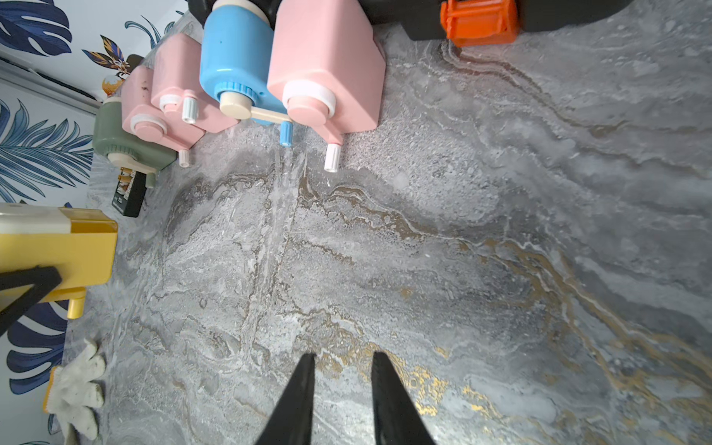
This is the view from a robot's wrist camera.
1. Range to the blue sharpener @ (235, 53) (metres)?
Somewhere near 0.199 m.
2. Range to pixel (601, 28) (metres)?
Somewhere near 0.150 m.
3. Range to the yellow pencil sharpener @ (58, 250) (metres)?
Somewhere near 0.223 m.
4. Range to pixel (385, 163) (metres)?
Somewhere near 0.204 m.
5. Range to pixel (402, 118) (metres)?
Somewhere near 0.203 m.
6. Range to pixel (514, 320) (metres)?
Somewhere near 0.150 m.
